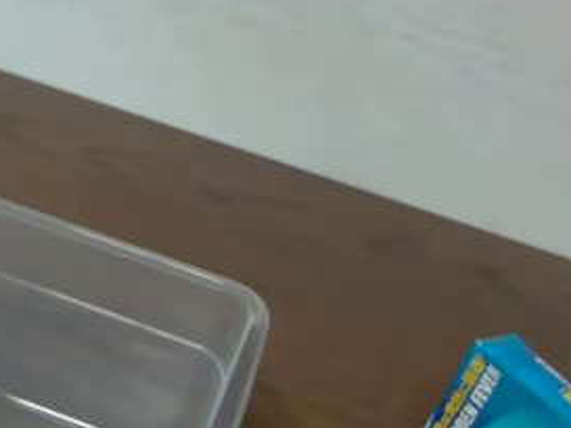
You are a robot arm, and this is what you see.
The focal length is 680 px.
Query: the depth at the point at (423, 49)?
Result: 55.9 cm
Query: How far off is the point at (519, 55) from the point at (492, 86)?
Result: 3.1 cm
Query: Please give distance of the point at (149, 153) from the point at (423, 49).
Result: 24.2 cm
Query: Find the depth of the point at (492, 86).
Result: 56.1 cm
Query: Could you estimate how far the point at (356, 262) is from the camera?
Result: 51.0 cm
